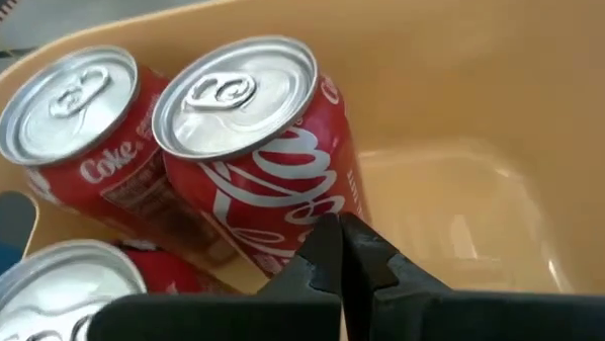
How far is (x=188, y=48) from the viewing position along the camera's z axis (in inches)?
5.74

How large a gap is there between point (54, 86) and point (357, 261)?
0.406ft

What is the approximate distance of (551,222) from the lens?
0.176 meters

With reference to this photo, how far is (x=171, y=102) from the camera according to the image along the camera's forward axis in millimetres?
99

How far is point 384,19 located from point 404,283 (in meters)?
0.111

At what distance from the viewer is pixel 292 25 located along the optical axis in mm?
136

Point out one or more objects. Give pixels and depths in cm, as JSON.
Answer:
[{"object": "red can", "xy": [247, 160], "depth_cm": 8.8}]

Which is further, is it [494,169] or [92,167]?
[494,169]

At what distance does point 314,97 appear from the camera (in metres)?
0.091

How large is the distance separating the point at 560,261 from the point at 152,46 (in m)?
0.226

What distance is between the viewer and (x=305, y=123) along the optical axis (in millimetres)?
90

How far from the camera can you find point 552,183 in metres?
0.173

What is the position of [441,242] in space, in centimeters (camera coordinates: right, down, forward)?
(7.8, 4.0, 18.5)

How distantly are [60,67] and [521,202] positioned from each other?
231mm

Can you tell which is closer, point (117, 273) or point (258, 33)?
point (117, 273)

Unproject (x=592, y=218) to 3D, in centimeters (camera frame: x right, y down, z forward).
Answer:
(14.3, 2.3, 16.1)

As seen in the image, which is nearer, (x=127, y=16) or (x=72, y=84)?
(x=72, y=84)

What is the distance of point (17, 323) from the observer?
0.078m
